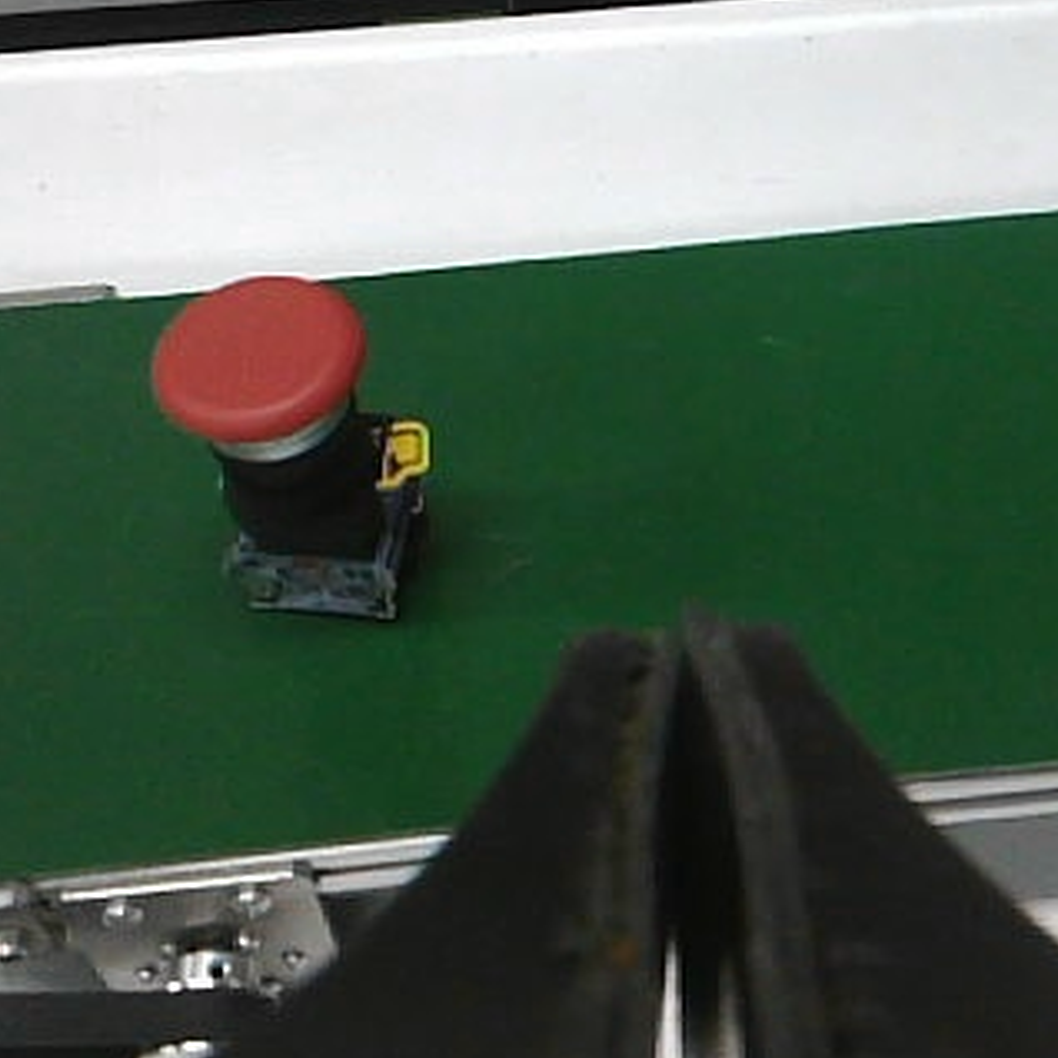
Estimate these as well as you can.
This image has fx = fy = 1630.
The red button is roughly 0.04 m across.
